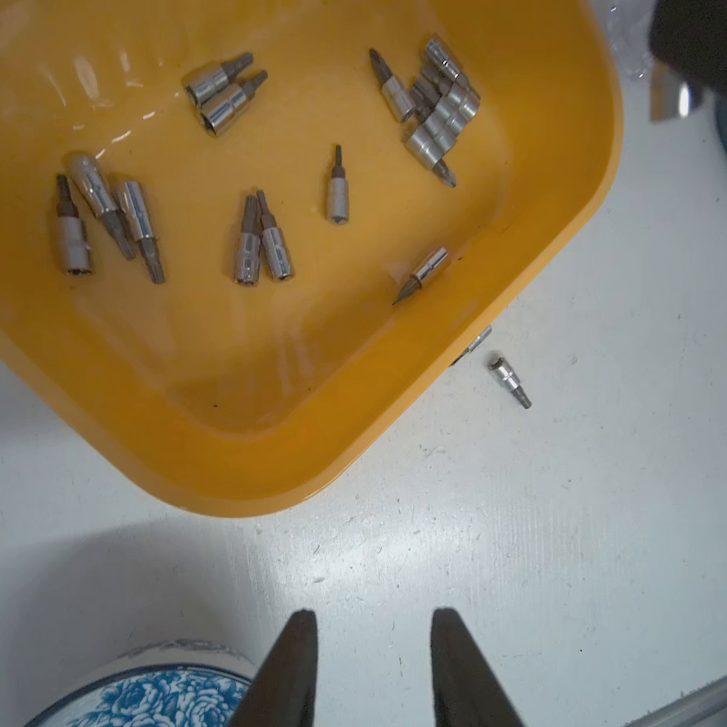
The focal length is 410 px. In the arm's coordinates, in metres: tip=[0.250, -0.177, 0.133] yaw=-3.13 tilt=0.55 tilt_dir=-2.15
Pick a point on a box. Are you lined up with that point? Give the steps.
Box: at (217, 498)
Going straight down, the gripper lands at: (264, 480)
Error right in the image ≈ -0.025 m
Error up in the image ≈ 0.012 m (as if seen from straight overhead; perspective puts the point's pixel below the landing spot)
Image right, in the arm's axes = (cos(yaw), sin(yaw)) = (cos(-3.13), sin(-3.13)) = (-1.000, -0.012)
Image up, in the arm's axes = (-sin(yaw), cos(yaw)) = (0.012, -1.000)
Move = error right * image right + error up * image up = -0.025 * (-1.000, -0.012) + 0.012 * (0.012, -1.000) = (0.025, -0.012) m
Goal = tip + move = (0.250, -0.177) + (0.025, -0.012) = (0.275, -0.189) m
Length of the move = sqrt(0.025^2 + (-0.012)^2) = 0.028 m
Lined up (within 0.02 m)? 0.028 >= 0.02, so no
